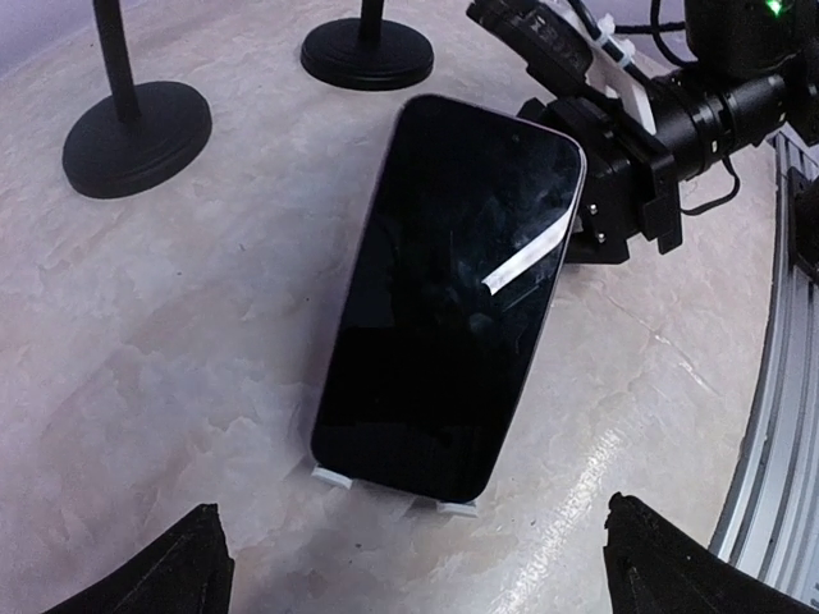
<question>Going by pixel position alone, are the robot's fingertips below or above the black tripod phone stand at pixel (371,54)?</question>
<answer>below</answer>
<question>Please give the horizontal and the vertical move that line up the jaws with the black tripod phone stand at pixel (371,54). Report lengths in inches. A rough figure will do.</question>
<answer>1 inch left, then 5 inches up</answer>
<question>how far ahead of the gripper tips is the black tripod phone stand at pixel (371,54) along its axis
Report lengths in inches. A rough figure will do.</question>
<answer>~13 inches</answer>
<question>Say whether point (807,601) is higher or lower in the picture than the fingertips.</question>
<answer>lower</answer>
